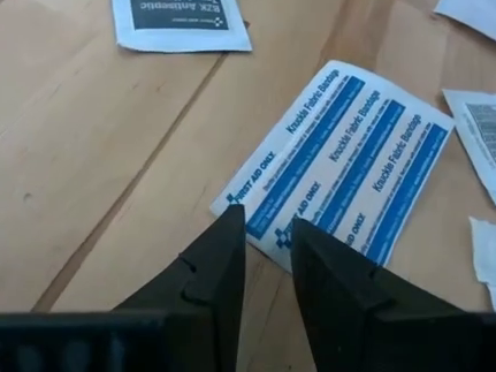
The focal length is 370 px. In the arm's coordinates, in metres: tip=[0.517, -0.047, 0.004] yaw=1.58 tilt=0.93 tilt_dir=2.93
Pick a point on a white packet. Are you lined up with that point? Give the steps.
White packet: pixel (175, 5)
Where the gripper would land if it went straight down: (265, 232)
Gap right in the picture ≈ -0.034 m
Gap up in the picture ≈ 0.076 m
Picture right, in the arm's axes = (cos(yaw), sin(yaw)) = (cos(1.58), sin(1.58)) = (-0.009, 1.000)
Picture up, in the arm's axes = (-sin(yaw), cos(yaw)) = (-1.000, -0.009)
Move = gap right × picture right + gap up × picture up = -0.034 × (-0.009, 1.000) + 0.076 × (-1.000, -0.009) = (-0.076, -0.035) m
Goal = tip + move = (0.517, -0.047) + (-0.076, -0.035) = (0.441, -0.082) m
Length of the move = √((-0.076)² + (-0.035)²) = 0.084 m
Lined up (within 0.02 m)? 0.084 ≥ 0.02, so no
